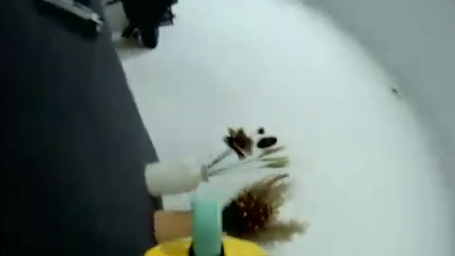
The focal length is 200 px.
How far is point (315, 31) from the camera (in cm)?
117.7
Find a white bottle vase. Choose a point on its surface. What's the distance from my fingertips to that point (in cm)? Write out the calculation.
Where the fingertips would meet: at (203, 221), depth: about 12.4 cm
White bottle vase: at (179, 177), depth: about 43.0 cm
Forward = object depth - fingertip depth = 43.0 - 12.4 = 30.6 cm
Right of the fingertips: about -5.7 cm
Down from the fingertips: about 2.0 cm
Distance = sqrt(forward^2 + right^2 + down^2) = sqrt(30.6^2 + (-5.7)^2 + 2.0^2) = 31.2 cm
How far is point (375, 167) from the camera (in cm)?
61.9
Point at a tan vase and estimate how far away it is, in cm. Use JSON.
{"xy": [173, 226], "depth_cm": 39.2}
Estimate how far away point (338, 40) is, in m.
1.157
